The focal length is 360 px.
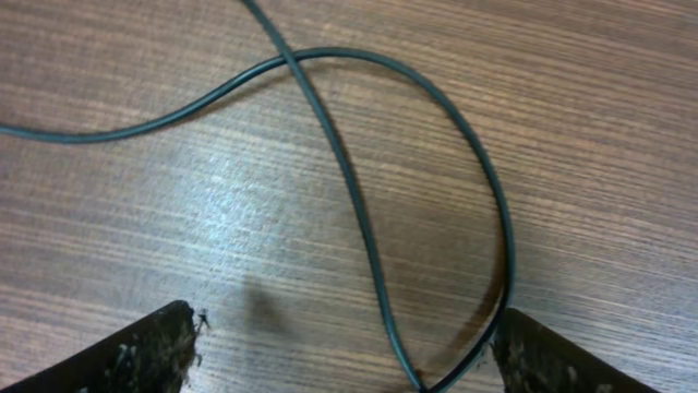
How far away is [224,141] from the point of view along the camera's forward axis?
0.139 meters

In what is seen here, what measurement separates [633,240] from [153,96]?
0.204 metres

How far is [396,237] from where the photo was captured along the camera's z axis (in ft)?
0.457

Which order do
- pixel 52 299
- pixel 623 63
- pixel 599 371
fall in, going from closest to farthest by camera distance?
1. pixel 599 371
2. pixel 52 299
3. pixel 623 63

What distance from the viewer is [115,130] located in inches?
5.39

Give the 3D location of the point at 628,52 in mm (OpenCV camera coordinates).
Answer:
(122, -63, 152)

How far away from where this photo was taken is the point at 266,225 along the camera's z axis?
0.449 feet

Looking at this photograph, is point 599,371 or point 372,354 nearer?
point 599,371

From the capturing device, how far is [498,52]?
149 mm

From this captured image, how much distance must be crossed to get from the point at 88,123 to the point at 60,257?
0.170 feet

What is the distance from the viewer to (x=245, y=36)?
14.3cm

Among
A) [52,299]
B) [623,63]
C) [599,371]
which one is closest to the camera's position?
[599,371]

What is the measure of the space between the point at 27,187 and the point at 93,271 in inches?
1.62

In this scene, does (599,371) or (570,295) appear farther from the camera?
(570,295)

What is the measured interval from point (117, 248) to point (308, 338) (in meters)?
0.080

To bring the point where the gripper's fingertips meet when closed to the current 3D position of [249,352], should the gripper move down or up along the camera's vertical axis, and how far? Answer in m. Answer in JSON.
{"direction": "down", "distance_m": 0.024}

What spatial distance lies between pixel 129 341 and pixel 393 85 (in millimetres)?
123

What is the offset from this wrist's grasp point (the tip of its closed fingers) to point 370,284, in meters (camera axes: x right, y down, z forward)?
(0.009, 0.000, 0.042)

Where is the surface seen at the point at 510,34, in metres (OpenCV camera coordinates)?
(0.069, -0.070, 0.150)

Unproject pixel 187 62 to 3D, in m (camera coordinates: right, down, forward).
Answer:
(-0.065, -0.054, 0.141)

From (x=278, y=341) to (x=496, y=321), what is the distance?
0.084 meters

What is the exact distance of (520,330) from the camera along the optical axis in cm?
8.3

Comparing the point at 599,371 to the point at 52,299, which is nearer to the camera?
the point at 599,371

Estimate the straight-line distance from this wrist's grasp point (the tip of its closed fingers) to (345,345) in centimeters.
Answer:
4.5

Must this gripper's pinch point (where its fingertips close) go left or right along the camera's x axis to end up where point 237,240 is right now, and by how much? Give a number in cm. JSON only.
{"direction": "left", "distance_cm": 4.2}

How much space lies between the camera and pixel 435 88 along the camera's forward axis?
0.142 m

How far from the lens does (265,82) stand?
142 millimetres
